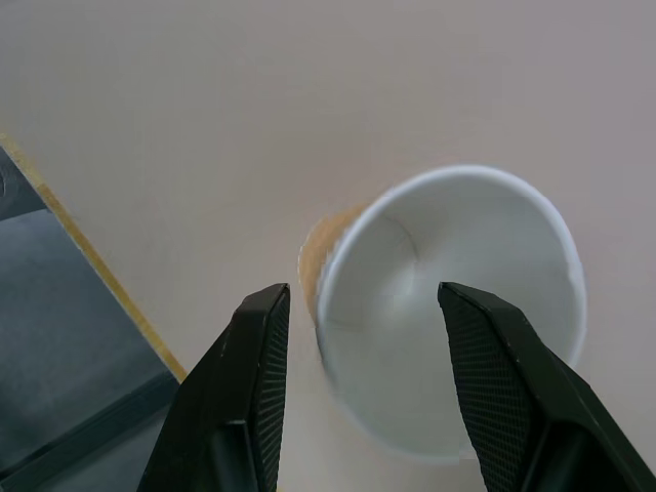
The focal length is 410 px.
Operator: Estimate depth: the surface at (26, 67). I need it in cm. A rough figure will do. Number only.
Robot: 16
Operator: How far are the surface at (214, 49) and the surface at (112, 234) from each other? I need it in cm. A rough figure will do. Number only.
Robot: 9
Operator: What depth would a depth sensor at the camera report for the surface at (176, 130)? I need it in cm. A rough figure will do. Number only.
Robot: 17
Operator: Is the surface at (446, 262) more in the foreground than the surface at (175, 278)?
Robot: yes
